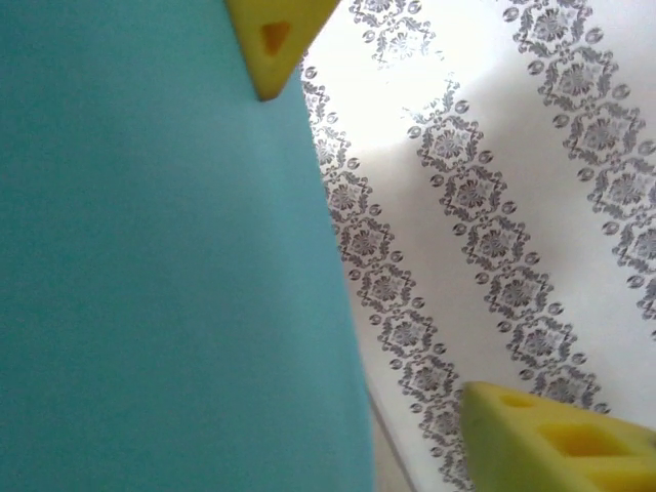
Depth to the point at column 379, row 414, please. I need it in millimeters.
roughly 494 millimeters
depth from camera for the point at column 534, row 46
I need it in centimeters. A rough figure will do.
roughly 40 centimeters
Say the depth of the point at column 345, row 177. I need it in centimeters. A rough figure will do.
roughly 48 centimeters
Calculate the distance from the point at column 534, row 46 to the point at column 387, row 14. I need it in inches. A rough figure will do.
roughly 6 inches
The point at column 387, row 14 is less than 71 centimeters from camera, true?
yes
